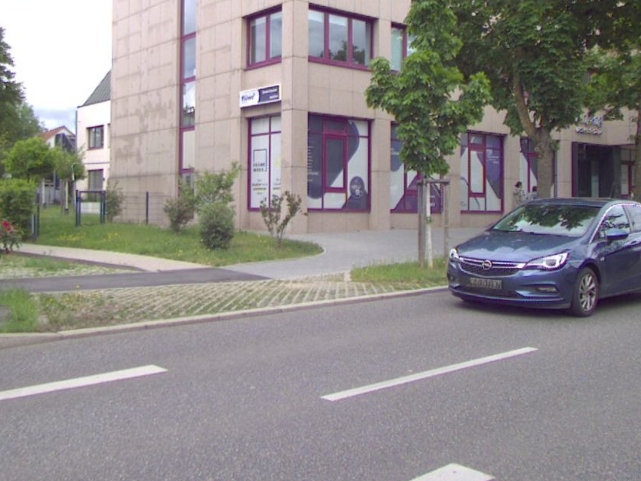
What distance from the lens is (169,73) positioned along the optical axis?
28354 mm

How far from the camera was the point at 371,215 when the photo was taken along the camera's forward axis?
26.0m

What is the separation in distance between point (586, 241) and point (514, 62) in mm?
9857

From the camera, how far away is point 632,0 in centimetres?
1832

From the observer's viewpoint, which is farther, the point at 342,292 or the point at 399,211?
the point at 399,211

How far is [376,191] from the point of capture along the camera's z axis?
1019 inches

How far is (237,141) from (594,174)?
18.2 meters

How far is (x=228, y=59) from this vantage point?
83.6ft

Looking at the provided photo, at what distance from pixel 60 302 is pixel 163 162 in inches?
783

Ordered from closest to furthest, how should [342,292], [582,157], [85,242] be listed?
[342,292] → [85,242] → [582,157]

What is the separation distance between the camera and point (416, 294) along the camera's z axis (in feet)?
37.4

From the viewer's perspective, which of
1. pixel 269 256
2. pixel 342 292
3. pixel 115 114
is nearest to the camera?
pixel 342 292

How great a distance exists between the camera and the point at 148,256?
17761 millimetres

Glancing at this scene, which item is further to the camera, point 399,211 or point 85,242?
point 399,211

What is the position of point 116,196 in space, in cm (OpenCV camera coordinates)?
(-776, -160, 2842)

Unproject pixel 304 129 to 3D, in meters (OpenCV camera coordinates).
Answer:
(-0.52, -3.25, 23.30)

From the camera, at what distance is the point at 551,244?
1007 cm

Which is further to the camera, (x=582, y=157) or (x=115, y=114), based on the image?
(x=582, y=157)

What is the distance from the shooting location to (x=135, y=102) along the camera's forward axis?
99.7ft

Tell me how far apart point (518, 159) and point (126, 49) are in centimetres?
1638

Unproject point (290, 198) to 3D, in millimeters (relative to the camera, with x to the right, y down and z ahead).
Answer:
(-790, -1003, 19328)

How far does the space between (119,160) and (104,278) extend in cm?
1935

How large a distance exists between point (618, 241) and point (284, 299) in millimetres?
4389
